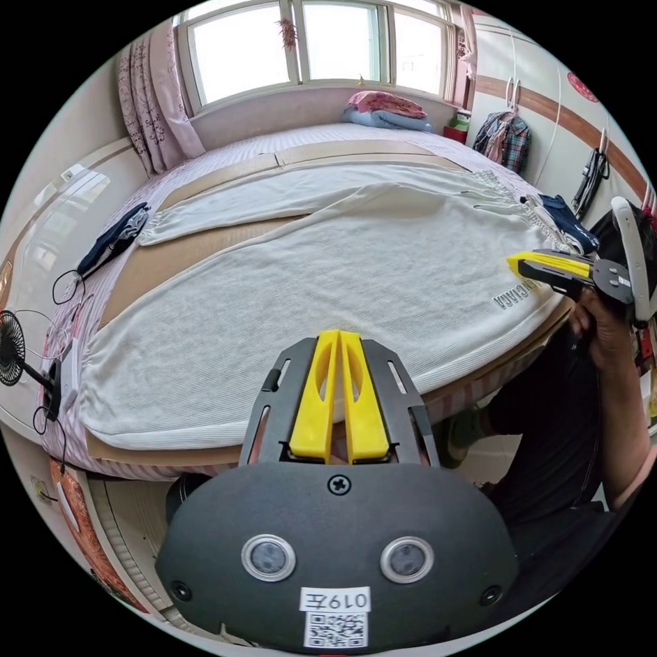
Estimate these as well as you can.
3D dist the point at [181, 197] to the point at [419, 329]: 121 cm.
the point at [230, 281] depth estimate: 35 cm.
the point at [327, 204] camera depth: 45 cm.
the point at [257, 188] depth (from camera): 58 cm.
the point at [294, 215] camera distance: 46 cm.
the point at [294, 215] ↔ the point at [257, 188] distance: 30 cm.
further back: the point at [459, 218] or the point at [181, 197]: The point at [181, 197].
